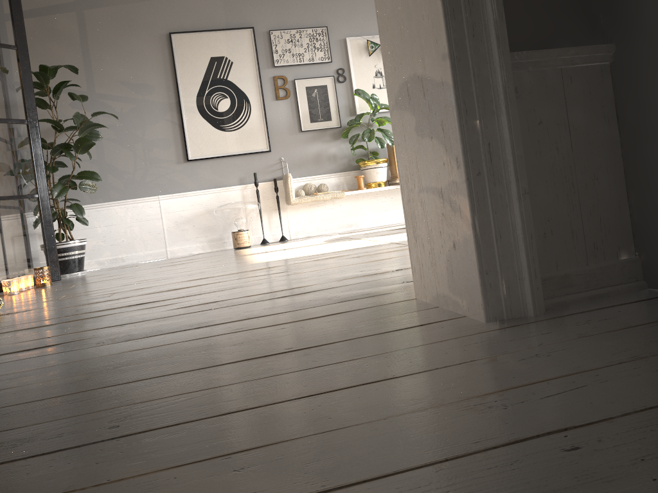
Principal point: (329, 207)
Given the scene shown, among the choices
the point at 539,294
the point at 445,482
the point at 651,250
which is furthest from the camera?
the point at 651,250

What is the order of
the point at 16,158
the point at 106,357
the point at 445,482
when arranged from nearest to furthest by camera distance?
1. the point at 445,482
2. the point at 106,357
3. the point at 16,158

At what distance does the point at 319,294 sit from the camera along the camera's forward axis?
1.97 meters

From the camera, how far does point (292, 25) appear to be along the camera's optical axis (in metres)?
5.69

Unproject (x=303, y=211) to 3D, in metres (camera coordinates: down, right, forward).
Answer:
(0.04, -0.25, 5.67)

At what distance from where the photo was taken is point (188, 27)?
215 inches

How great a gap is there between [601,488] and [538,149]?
3.00 feet

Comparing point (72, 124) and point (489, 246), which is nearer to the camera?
point (489, 246)

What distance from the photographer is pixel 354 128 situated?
5.81 m

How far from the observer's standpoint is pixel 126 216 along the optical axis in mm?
5300

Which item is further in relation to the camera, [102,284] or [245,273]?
[102,284]

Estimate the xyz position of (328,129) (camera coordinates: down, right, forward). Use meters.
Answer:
(-0.79, 0.00, 5.75)

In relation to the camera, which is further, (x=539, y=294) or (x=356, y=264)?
(x=356, y=264)

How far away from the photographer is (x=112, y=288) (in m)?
3.21

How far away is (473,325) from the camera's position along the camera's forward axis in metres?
1.25

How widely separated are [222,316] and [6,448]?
3.01 feet

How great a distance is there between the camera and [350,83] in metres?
5.81

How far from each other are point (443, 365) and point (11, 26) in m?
4.38

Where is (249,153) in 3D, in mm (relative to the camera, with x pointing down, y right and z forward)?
(-532, -772, 5534)

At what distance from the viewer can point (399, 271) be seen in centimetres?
228

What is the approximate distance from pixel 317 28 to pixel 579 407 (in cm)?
541

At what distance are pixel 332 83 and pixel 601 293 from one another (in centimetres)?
468

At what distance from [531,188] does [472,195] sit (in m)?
0.17
